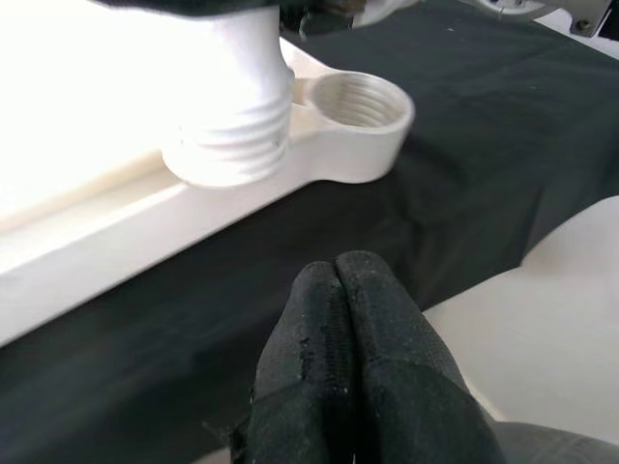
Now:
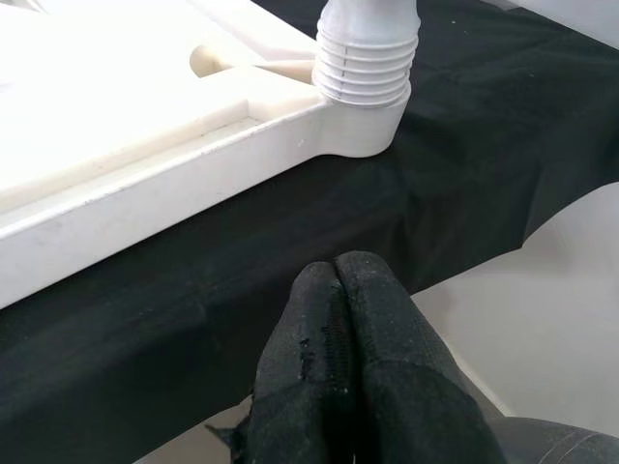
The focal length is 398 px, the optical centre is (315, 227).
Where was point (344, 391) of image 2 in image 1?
on the gripper
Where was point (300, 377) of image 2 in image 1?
on the gripper
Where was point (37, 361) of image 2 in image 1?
out of view
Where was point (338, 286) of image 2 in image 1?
on the gripper
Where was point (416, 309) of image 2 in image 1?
on the gripper
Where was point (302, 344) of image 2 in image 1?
on the gripper
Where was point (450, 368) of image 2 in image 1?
on the gripper
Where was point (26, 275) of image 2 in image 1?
out of view
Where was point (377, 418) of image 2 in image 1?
on the gripper
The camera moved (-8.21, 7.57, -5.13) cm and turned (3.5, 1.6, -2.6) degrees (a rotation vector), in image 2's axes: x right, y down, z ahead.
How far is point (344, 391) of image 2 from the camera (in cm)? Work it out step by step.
In image 1: it moves with the camera, so can't triangulate
Depth ≈ 5.9 cm
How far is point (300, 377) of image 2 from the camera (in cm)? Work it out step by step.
In image 1: it moves with the camera, so can't triangulate
Depth ≈ 6.0 cm
